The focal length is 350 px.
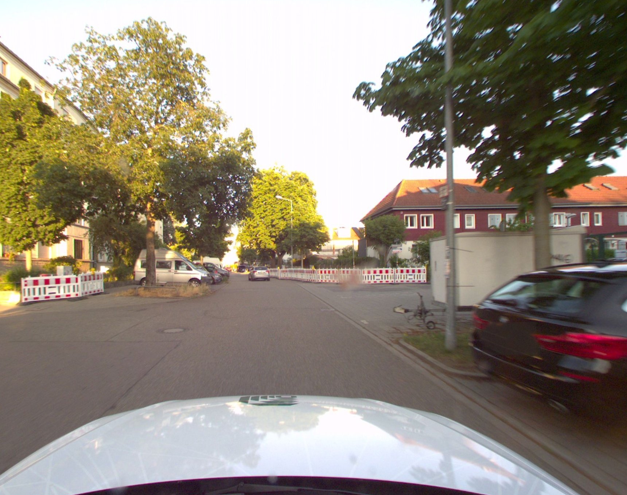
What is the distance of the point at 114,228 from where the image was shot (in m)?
25.8

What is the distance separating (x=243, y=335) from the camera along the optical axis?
23.3ft

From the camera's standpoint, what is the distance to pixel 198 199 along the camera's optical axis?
14.6 metres

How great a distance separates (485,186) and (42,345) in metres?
9.01

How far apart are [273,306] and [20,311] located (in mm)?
9402

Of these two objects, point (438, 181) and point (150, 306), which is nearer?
point (150, 306)

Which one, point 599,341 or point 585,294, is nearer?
point 599,341

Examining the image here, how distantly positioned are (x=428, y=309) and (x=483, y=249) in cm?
171

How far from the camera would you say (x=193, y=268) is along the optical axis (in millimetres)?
20898

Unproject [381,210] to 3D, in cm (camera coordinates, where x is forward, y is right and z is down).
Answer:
(3423, 595, -335)

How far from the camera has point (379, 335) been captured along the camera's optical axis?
7756 mm

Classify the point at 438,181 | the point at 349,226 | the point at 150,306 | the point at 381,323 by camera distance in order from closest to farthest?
the point at 381,323, the point at 150,306, the point at 438,181, the point at 349,226

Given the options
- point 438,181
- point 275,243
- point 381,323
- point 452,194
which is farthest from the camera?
point 275,243

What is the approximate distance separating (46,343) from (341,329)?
6.36m

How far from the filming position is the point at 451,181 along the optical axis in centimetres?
622

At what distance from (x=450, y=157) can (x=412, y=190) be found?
95.0 ft

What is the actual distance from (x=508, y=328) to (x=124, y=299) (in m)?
15.7

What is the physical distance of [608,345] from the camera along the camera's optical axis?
10.1 ft

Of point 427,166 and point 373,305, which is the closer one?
point 427,166

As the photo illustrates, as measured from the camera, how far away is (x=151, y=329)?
7860 mm

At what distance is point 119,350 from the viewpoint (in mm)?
5919

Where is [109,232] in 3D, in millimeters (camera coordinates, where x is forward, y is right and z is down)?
(26600, -16599, -1212)

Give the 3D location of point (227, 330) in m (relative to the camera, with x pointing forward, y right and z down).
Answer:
(7.64, -1.96, 1.84)
